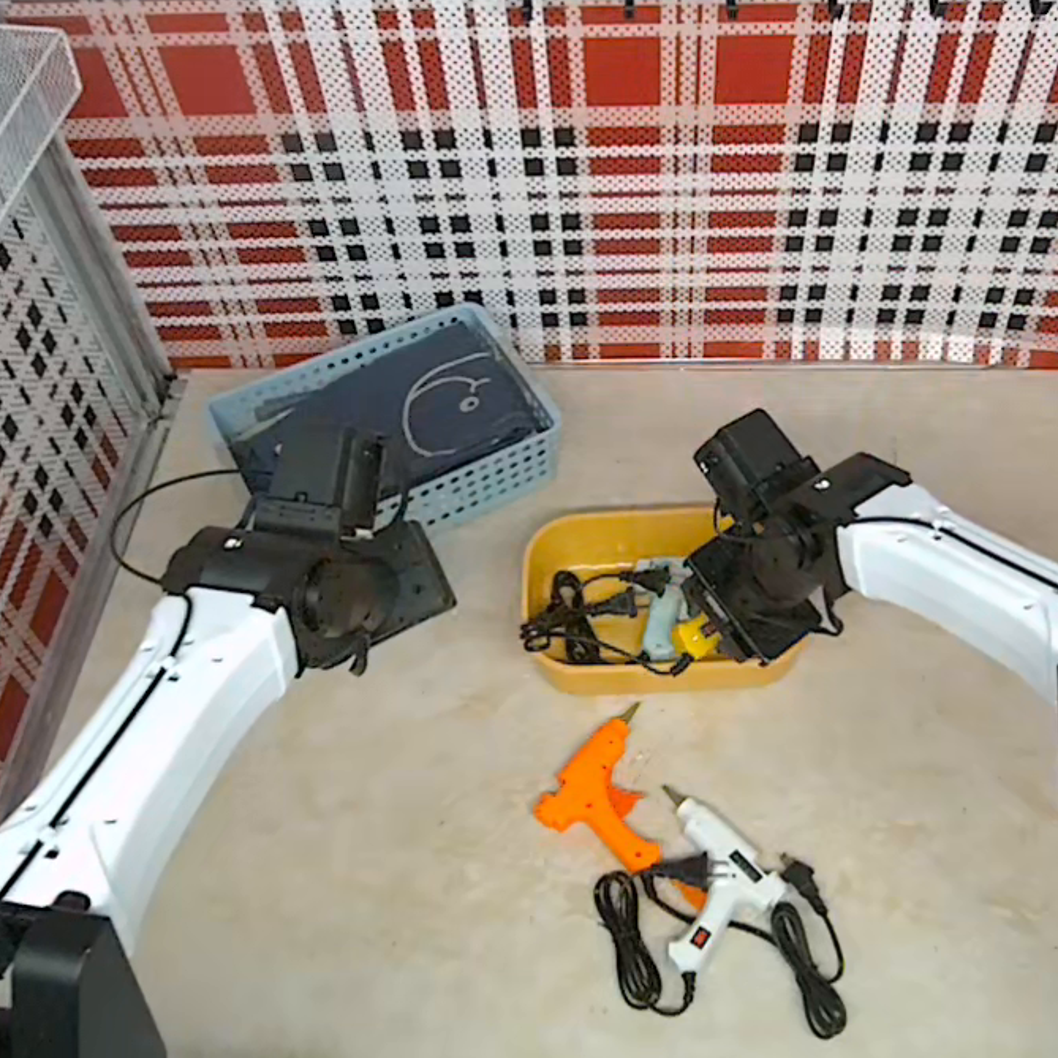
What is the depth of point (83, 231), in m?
1.09
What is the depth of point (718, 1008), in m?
0.83
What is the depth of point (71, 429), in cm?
113.4
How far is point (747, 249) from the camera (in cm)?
118.5
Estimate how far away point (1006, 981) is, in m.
0.86
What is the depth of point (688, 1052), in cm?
81.7
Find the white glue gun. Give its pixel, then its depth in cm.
(740, 880), 87.0 cm
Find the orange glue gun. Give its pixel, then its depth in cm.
(585, 793), 92.6 cm
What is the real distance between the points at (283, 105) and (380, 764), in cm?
58.4
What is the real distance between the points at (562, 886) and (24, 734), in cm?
51.2
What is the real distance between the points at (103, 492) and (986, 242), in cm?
94.6
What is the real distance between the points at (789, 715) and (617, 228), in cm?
50.8
